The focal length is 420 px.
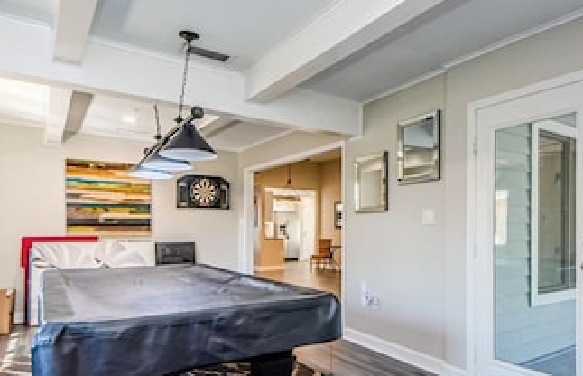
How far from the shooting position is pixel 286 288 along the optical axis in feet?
8.75

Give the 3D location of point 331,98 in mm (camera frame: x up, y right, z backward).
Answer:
(831, 422, -4241)

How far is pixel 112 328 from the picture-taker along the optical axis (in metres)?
1.77

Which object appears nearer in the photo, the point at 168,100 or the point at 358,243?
the point at 168,100

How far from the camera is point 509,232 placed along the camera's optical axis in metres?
2.84

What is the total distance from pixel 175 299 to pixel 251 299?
1.52 ft

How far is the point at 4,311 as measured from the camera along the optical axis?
15.8 ft

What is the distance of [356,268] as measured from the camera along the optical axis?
4.31 meters

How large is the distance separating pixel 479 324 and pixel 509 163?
1176 mm

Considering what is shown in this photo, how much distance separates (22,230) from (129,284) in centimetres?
308

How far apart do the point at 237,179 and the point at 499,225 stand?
4755 mm

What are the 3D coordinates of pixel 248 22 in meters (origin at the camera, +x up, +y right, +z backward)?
(1.01, -0.24, -2.88)

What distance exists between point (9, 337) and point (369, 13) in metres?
4.80

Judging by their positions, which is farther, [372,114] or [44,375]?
[372,114]

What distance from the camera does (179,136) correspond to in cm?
287

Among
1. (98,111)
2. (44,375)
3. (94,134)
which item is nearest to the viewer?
(44,375)

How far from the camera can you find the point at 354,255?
171 inches

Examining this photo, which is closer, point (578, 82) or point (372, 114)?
point (578, 82)

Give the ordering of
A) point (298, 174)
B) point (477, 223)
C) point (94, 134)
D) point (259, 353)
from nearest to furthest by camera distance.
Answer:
point (259, 353), point (477, 223), point (94, 134), point (298, 174)

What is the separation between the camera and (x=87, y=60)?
10.5 ft

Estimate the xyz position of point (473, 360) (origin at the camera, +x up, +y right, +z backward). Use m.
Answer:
(-1.28, 1.36, -2.88)

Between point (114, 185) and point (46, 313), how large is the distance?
434cm

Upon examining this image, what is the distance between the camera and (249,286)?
2.95m
